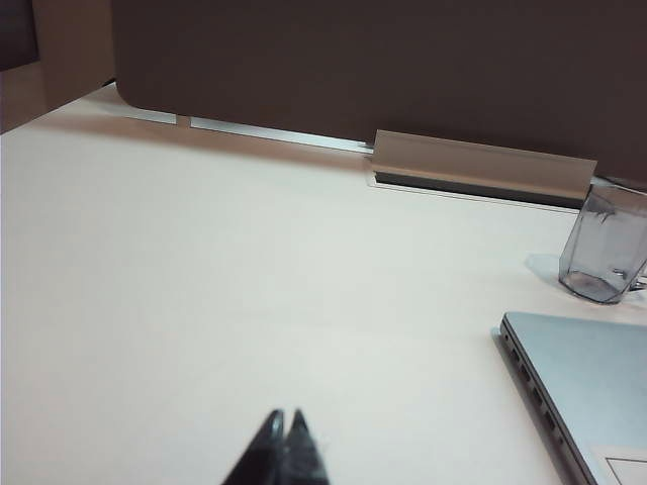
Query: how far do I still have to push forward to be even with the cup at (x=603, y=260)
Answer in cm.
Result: 32.3
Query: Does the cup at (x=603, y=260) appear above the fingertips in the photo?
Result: yes
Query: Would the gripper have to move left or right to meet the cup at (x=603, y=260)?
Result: right
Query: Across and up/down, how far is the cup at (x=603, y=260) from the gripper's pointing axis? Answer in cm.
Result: 26.9 to the right, 15.2 down
